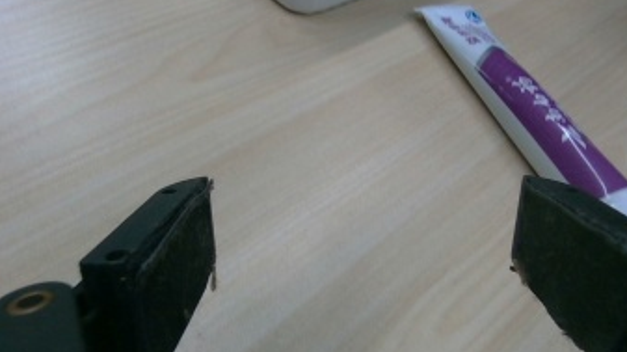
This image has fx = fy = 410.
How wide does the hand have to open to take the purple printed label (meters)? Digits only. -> 0.020
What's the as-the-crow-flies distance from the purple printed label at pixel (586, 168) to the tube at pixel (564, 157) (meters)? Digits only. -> 0.011
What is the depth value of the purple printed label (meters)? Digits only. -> 0.194
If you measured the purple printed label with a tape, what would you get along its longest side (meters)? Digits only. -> 0.101
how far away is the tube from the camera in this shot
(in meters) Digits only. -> 0.201
